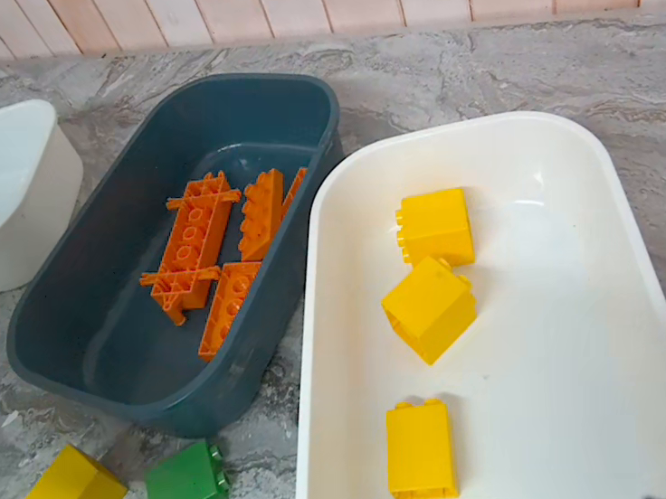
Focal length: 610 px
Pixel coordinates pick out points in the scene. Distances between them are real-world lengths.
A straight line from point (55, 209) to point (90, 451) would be 19.8cm long.
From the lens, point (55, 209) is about 50.0cm away.
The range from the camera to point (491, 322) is 35.2cm.
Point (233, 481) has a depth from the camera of 35.3cm.
